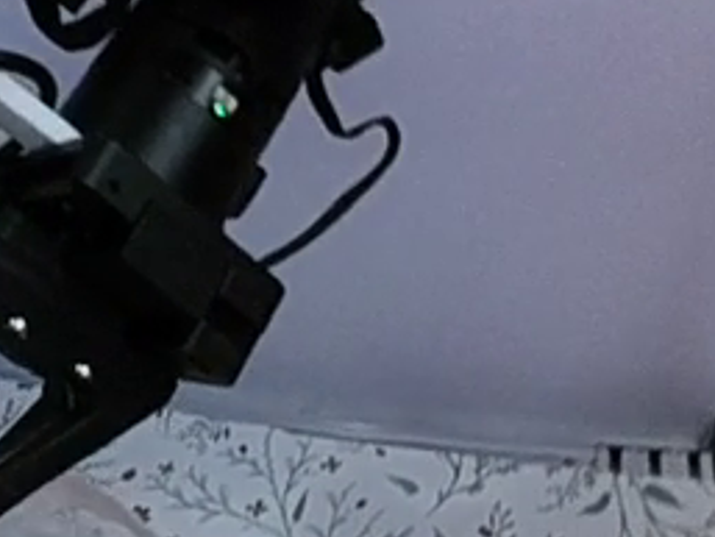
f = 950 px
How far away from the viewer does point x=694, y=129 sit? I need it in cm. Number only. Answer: 57.0
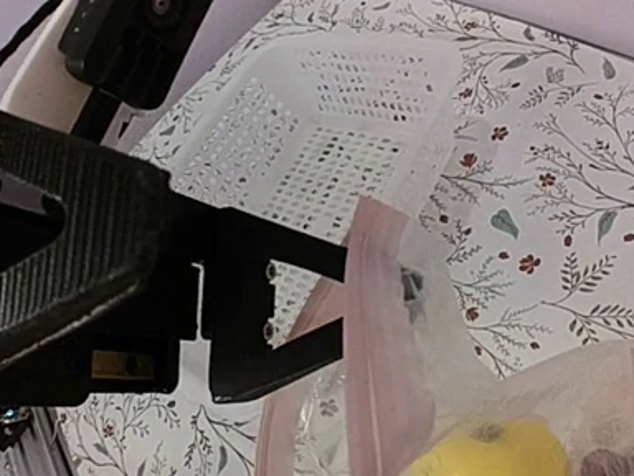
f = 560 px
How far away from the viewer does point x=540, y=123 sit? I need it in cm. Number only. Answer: 48.5
